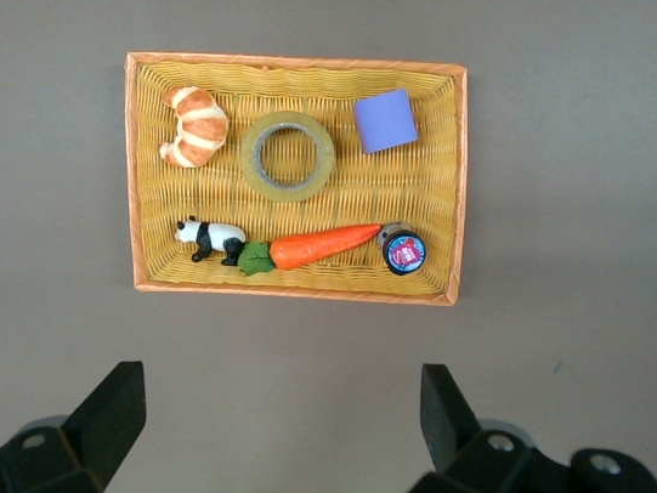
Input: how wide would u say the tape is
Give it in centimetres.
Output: 11.0
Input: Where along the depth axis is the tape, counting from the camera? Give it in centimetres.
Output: 57.4
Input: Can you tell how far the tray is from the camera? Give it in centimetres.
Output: 59.3
